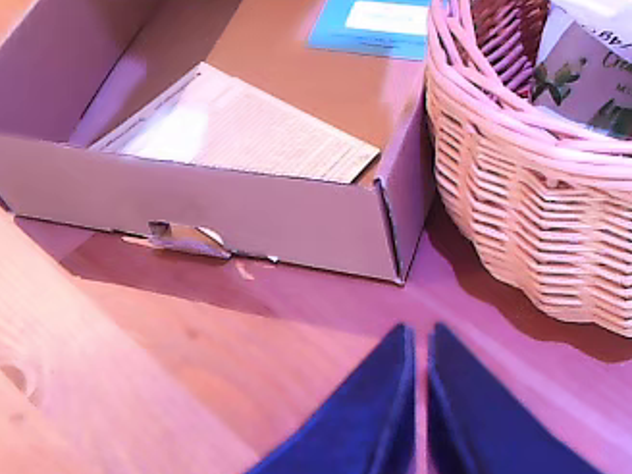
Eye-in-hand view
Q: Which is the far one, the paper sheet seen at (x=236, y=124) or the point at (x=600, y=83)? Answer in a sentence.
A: Seen from the camera, of the paper sheet seen at (x=236, y=124) and the point at (x=600, y=83) the further one is the paper sheet seen at (x=236, y=124).
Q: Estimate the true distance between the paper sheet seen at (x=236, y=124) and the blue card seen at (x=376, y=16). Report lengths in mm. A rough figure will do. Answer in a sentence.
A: The blue card seen at (x=376, y=16) lies at a distance from the paper sheet seen at (x=236, y=124) of about 103mm.
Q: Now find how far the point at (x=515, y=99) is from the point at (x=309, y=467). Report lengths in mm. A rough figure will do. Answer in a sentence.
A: The straight-line distance between the point at (x=309, y=467) and the point at (x=515, y=99) is 201mm.
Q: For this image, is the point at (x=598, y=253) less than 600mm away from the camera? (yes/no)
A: yes
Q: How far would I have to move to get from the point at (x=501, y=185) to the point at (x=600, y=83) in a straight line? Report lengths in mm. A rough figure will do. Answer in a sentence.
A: The point at (x=501, y=185) and the point at (x=600, y=83) sit about 68mm from each other.
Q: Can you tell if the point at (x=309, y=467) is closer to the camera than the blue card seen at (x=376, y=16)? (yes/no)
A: yes
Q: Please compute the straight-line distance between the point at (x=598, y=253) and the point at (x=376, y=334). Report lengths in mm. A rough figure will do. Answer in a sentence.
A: The segment joining the point at (x=598, y=253) and the point at (x=376, y=334) has a length of 111mm.
